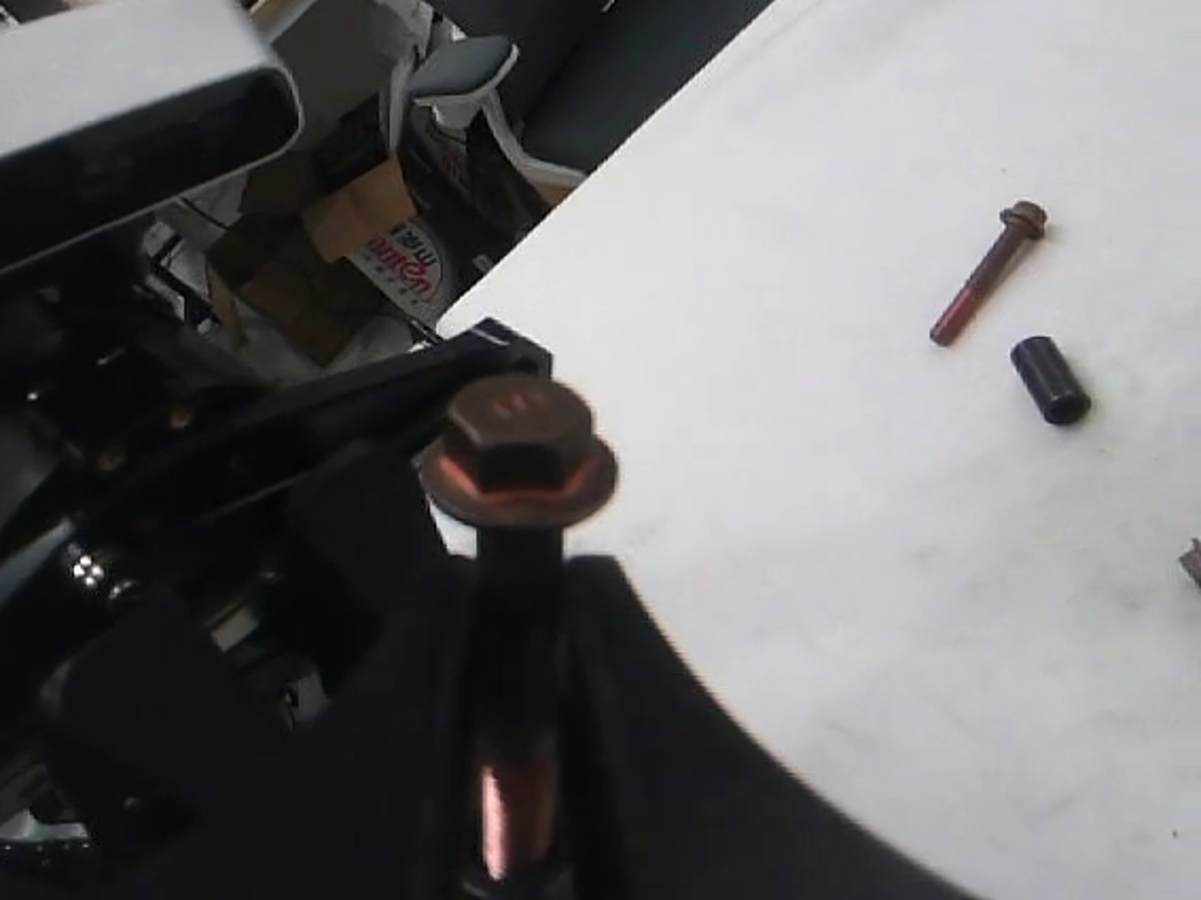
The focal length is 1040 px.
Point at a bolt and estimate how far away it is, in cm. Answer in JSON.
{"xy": [1024, 221], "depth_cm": 46.4}
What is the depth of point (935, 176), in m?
0.525
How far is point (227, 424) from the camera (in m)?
0.171
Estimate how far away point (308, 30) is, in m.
2.074
